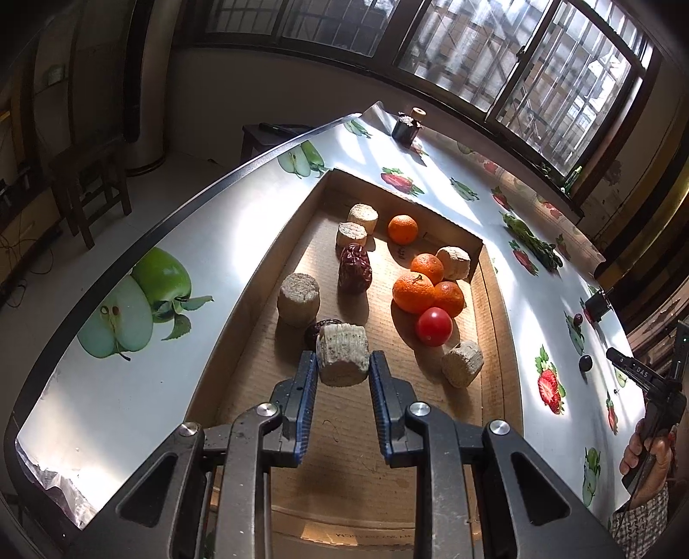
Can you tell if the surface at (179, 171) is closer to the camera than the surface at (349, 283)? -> No.
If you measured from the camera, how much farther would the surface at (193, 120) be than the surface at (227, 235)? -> That's about 1073 mm.
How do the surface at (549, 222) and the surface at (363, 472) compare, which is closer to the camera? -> That would be the surface at (363, 472).
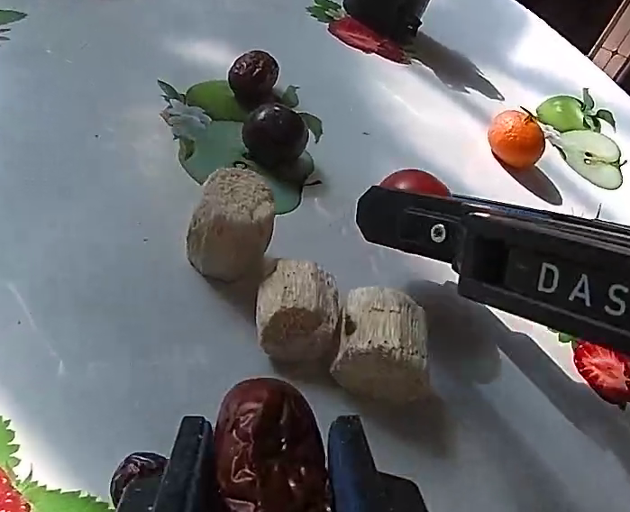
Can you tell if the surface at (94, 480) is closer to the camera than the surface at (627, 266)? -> No.
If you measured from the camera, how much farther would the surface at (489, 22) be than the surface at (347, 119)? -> That's about 174 mm.
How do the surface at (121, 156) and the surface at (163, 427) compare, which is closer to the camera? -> That would be the surface at (163, 427).
